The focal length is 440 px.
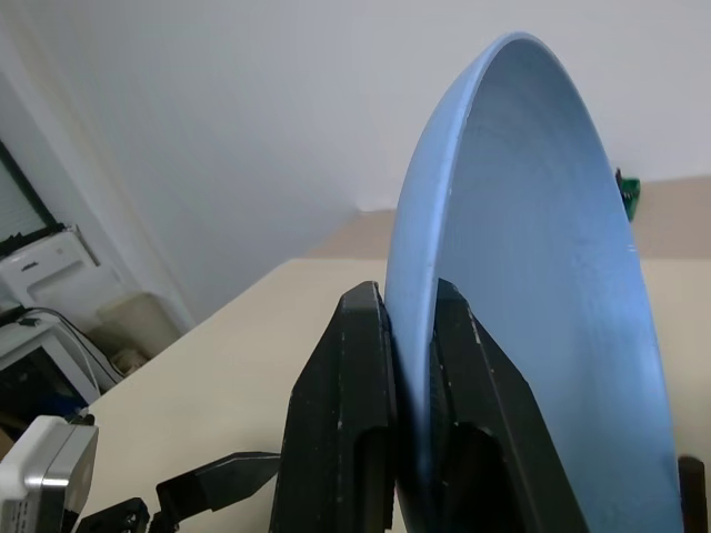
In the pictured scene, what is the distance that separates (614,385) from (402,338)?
172 millimetres

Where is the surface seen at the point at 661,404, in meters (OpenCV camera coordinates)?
(0.137, 0.061, 0.191)

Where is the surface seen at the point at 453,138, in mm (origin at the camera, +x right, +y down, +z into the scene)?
(18, -22, 77)

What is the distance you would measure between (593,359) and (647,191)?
427 mm

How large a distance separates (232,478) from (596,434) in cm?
19.3

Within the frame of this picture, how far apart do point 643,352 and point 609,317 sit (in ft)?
0.071

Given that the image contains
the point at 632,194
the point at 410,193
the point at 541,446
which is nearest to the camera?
the point at 541,446

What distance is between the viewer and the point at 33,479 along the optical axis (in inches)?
6.71

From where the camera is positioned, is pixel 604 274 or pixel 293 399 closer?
pixel 293 399

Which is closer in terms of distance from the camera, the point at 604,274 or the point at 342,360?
the point at 342,360

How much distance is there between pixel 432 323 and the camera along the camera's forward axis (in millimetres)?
69

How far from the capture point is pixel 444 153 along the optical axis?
7.6 centimetres

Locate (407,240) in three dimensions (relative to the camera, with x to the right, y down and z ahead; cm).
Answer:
(1.0, -0.4, 7.6)

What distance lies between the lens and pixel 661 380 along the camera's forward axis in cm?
19.5

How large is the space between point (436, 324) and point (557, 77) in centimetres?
12.6

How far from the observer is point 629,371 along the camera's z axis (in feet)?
0.651

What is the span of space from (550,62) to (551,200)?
0.194ft

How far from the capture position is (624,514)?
0.164m

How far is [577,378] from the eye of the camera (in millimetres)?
188

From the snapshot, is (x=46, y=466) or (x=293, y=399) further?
(x=46, y=466)

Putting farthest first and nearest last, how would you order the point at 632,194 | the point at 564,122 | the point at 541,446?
the point at 632,194
the point at 564,122
the point at 541,446

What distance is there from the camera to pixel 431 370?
0.217 feet

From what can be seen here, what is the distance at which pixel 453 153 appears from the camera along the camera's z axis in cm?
7.6
